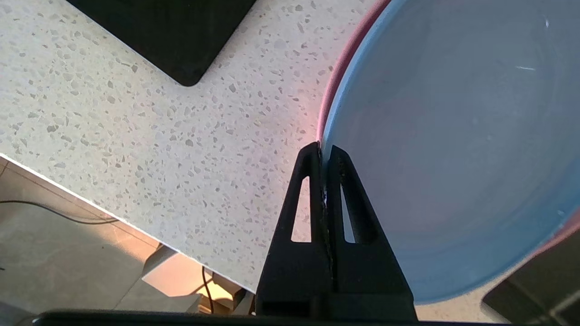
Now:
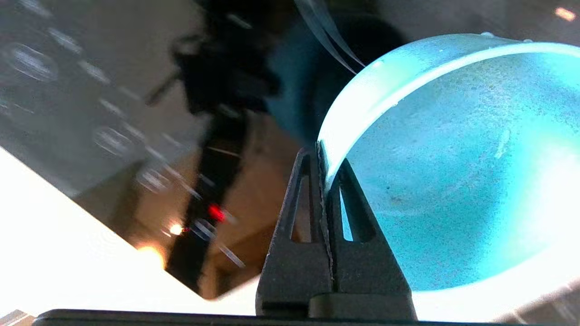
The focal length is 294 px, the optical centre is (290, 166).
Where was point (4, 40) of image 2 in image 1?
out of view
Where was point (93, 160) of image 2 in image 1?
out of view
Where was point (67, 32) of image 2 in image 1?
out of view
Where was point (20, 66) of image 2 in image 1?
out of view
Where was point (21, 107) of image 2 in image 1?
out of view
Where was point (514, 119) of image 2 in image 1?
out of view
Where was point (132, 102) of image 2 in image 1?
out of view
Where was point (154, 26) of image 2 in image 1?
out of view
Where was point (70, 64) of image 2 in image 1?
out of view
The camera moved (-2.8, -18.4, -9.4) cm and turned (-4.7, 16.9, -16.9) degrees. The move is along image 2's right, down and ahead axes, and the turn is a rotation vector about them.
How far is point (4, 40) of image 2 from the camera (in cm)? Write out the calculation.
Match in image 1: out of view, so can't triangulate
Depth by eye ≈ 11.9 cm
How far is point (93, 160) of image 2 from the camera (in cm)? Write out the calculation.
Match in image 1: out of view, so can't triangulate
Depth by eye ≈ 15.4 cm
